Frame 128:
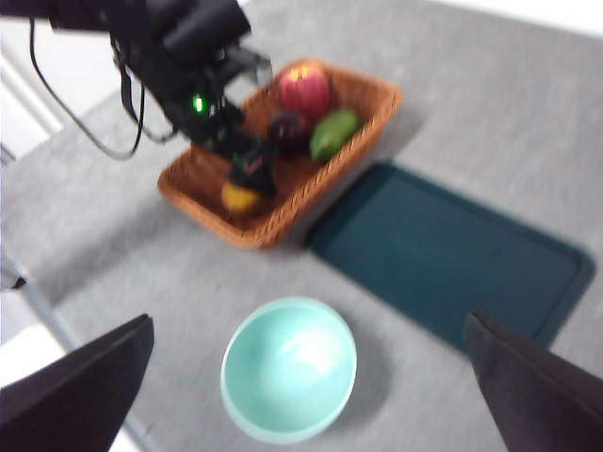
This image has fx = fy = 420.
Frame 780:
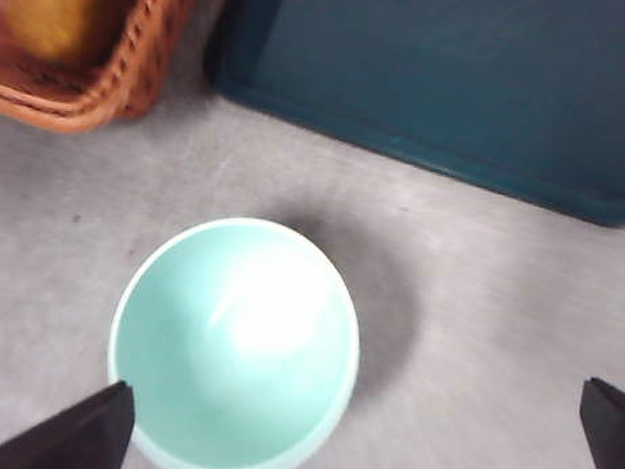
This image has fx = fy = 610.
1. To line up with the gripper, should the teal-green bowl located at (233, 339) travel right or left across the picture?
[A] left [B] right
B
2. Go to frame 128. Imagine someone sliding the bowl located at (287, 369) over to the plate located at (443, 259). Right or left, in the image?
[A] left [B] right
B
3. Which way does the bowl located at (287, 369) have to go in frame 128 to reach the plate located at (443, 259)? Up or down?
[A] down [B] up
B
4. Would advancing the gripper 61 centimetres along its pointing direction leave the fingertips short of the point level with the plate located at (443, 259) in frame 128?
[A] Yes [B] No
B
